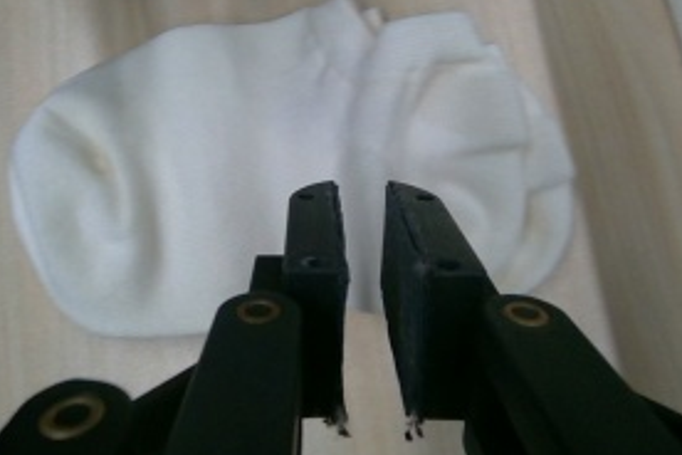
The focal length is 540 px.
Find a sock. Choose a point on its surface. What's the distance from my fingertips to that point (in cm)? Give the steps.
Where the fingertips would meet: pixel (348, 216), depth ≈ 11.2 cm
Sock: pixel (191, 196), depth ≈ 16.1 cm
Forward = object depth − fingertip depth = 16.1 − 11.2 = 4.9 cm
Right of the fingertips ≈ -4.3 cm
Down from the fingertips ≈ -0.3 cm
Total distance = √(forward² + right² + down²) = √(4.9² + (-4.3)² + (-0.3)²) = 6.5 cm
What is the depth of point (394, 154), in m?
0.148
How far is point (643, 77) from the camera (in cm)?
15.6
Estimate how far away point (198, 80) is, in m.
0.166
